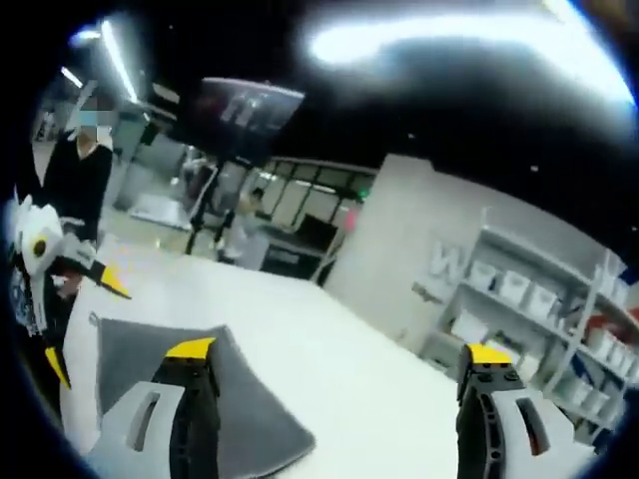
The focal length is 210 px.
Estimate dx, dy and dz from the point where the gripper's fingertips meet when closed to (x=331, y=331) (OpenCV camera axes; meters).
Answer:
(-0.014, 0.273, 0.660)

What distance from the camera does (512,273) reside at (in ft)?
4.943

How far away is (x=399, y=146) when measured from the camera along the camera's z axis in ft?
10.753

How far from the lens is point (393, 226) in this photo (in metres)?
3.139

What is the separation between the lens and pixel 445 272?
2563mm

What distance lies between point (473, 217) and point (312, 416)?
3.078 metres

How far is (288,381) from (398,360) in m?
0.531

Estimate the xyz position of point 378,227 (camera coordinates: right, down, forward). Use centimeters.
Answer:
(72.8, -33.6, 326.6)

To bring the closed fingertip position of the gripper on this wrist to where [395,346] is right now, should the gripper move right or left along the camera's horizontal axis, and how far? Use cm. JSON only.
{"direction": "right", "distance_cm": 28.7}

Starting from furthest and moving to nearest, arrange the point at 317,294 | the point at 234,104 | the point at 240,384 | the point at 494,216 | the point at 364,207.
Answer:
1. the point at 364,207
2. the point at 494,216
3. the point at 317,294
4. the point at 234,104
5. the point at 240,384

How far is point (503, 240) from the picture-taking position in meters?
1.738

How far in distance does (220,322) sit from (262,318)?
0.164 m

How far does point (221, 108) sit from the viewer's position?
653 mm

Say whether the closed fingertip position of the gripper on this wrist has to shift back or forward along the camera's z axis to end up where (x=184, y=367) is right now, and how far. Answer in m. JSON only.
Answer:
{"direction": "back", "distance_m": 0.059}

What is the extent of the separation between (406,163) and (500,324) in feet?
9.430

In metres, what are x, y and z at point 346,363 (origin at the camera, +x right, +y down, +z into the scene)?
(0.045, 0.365, 0.599)

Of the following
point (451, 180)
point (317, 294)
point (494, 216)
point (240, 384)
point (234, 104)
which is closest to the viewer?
point (240, 384)

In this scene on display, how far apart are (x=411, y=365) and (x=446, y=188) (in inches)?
112.32

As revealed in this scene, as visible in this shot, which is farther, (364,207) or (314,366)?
(364,207)

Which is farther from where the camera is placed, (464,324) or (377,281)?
(377,281)

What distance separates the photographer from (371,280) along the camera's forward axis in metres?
3.108

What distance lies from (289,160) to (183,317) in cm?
589.0

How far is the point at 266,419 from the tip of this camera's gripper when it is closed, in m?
0.315

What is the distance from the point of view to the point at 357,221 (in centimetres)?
348.6

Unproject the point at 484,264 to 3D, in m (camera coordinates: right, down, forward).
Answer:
(1.651, 0.180, 1.866)

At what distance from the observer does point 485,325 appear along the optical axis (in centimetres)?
175.9

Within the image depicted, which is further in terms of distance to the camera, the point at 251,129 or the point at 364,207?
the point at 364,207
